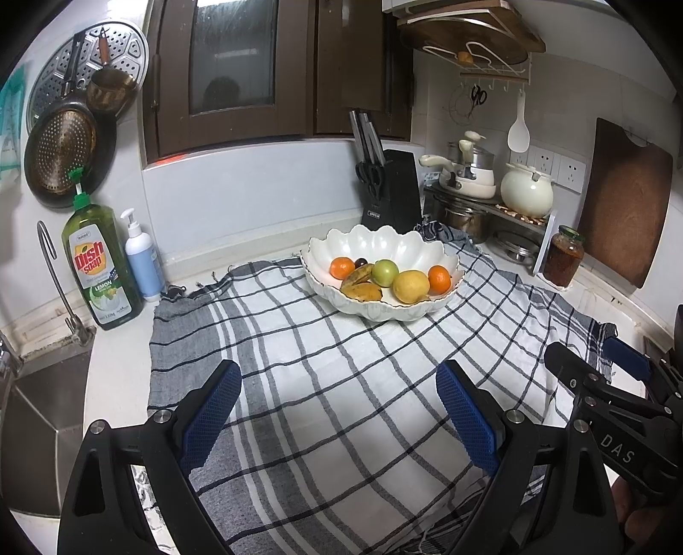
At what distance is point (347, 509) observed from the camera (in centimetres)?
18.0

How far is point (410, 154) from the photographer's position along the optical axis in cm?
55.8

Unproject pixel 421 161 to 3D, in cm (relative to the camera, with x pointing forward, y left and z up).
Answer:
(53.4, -19.2, 29.7)

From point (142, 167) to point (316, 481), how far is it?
1.898ft

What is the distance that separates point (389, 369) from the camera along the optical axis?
328mm

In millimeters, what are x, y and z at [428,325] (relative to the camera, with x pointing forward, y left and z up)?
(400, -144, -58)

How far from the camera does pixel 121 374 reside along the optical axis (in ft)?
0.925

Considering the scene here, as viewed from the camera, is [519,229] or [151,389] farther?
[519,229]

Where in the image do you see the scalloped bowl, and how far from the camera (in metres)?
(379,273), 0.455 metres

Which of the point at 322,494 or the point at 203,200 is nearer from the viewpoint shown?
the point at 322,494

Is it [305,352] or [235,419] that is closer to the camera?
[235,419]

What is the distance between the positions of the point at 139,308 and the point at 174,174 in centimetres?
27.0

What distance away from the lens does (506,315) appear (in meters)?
0.419

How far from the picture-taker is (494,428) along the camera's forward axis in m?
0.063

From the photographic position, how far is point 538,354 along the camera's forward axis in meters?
0.331

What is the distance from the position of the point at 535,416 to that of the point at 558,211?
25.11 inches

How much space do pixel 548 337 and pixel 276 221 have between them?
631mm

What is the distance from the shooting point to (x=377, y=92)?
2.025 feet
